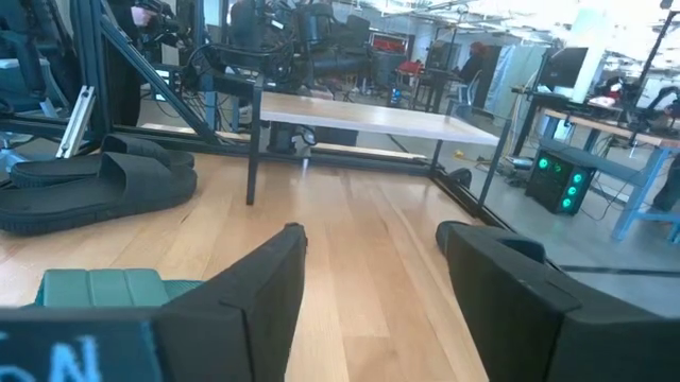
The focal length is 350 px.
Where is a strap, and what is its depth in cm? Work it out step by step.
Location: (119, 143)
Edges: (103, 140), (169, 156)
Size in pixels = sqrt((169 - 103)^2 + (156 - 140)^2) = 68 px
Actual size ≈ 10.2 cm
Distance from the camera = focal length * actual size / size in pixels = 350 * 10.2 / 68 = 52.5 cm
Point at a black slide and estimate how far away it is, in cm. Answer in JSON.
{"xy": [135, 186], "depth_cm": 42.7}
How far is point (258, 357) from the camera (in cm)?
6.8
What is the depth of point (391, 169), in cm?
79.0
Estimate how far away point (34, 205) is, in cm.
39.6
